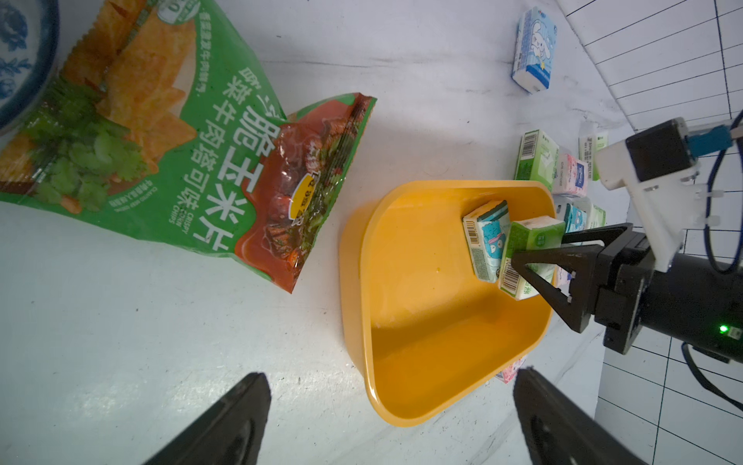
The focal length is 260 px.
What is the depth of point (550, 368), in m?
0.460
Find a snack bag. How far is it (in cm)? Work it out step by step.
Position in the image: (158, 147)
Opposite edges: (143, 239), (229, 22)
Span in the image = sqrt((229 - 143)^2 + (239 - 22)^2) = 233 px
Real span: about 10.9 cm
Depth = focal length * real span / span in the image = 260 * 10.9 / 233 = 12.2 cm
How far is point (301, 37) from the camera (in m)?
0.186
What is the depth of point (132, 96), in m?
0.114
